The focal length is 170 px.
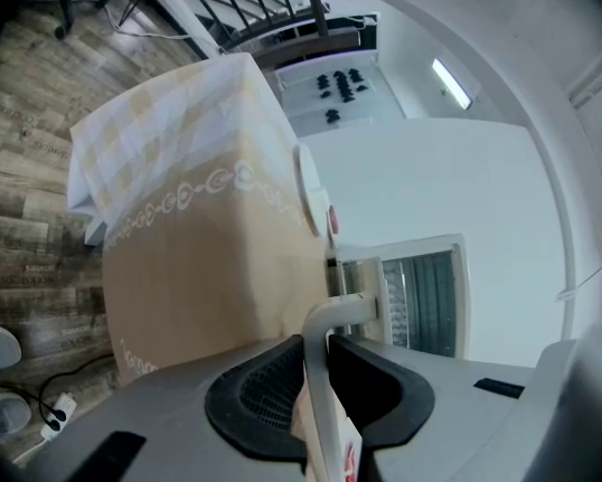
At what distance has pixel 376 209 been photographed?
622 millimetres

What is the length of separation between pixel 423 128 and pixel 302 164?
2.665 ft

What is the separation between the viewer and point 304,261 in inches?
7.03

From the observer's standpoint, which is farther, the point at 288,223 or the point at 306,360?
the point at 288,223

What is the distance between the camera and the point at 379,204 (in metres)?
0.621

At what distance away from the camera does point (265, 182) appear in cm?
11.5

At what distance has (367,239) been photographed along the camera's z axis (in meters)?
0.617

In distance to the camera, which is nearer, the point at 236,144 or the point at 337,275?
the point at 236,144

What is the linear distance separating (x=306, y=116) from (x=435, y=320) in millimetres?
3585

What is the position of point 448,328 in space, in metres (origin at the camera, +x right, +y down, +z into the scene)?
(0.293, 0.172, 0.243)

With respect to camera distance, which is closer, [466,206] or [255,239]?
[255,239]

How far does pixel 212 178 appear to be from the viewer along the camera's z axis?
0.094m

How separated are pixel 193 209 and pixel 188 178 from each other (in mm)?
25

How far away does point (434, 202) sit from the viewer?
0.559 metres

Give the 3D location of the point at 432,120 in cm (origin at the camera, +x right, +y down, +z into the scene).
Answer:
(61.8, -59.9, 58.9)

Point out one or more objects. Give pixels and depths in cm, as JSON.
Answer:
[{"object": "handle", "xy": [332, 313], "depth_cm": 9.9}]

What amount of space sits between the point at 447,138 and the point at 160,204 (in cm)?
100.4

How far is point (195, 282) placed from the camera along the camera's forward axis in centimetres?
8.9
